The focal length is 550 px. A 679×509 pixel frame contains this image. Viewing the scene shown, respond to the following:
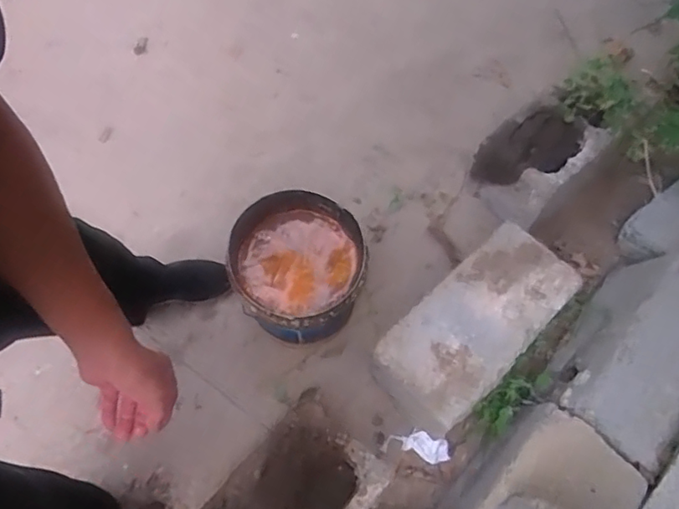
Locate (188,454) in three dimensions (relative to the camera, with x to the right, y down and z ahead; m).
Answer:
(-0.295, 0.391, 1.074)

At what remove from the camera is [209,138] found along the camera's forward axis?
1.401 m

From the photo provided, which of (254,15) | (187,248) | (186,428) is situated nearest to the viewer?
(186,428)

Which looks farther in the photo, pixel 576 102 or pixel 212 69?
pixel 212 69

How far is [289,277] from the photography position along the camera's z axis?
3.319 ft

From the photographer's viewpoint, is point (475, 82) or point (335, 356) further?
point (475, 82)

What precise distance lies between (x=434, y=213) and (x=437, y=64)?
18.39 inches

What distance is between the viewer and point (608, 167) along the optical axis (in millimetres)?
1312

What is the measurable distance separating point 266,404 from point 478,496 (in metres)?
0.434

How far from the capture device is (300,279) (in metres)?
1.015

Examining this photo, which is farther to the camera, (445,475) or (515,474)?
(445,475)

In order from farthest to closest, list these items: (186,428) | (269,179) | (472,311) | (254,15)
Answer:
(254,15)
(269,179)
(186,428)
(472,311)

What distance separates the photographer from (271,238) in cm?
105.3

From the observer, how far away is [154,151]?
4.557 feet

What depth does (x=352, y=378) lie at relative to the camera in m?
1.151

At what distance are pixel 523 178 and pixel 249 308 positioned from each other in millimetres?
616

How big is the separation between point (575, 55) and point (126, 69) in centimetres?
116.0

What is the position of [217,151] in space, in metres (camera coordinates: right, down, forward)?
(-0.310, -0.262, 1.391)

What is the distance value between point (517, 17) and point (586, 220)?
646 millimetres

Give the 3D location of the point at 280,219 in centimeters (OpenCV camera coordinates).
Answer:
(-11.7, -6.8, 107.6)

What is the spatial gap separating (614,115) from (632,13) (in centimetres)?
50.1

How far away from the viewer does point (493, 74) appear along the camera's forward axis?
1.418 meters

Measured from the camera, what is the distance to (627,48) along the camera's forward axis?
1416mm
